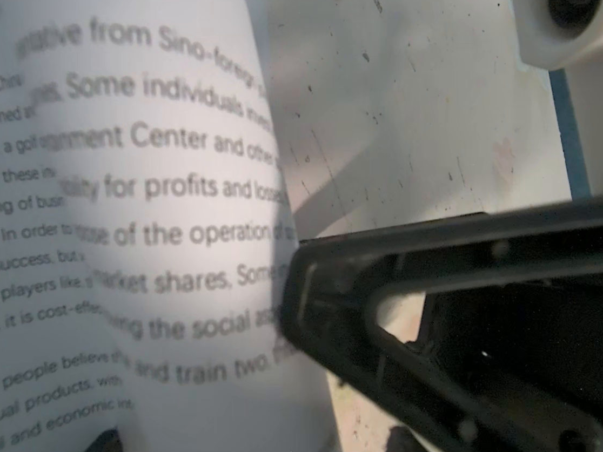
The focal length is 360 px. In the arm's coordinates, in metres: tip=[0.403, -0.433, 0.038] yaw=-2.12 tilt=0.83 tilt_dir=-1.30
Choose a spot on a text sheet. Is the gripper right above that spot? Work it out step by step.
Text sheet: pixel (139, 188)
Spot straight below the gripper: (200, 412)
Error right in the picture ≈ -0.036 m
Error up in the picture ≈ 0.054 m
Picture right, in the arm's axes = (cos(yaw), sin(yaw)) = (cos(-2.12), sin(-2.12)) = (-0.522, -0.853)
Picture up, in the arm's axes = (-sin(yaw), cos(yaw)) = (0.853, -0.522)
Move = error right × picture right + error up × picture up = -0.036 × (-0.522, -0.853) + 0.054 × (0.853, -0.522) = (0.065, 0.003) m
Target = tip + move = (0.403, -0.433) + (0.065, 0.003) = (0.468, -0.430) m
Distance to move = √(0.065² + 0.003²) = 0.065 m
Lined up (within 0.02 m)? 0.065 ≥ 0.02, so no
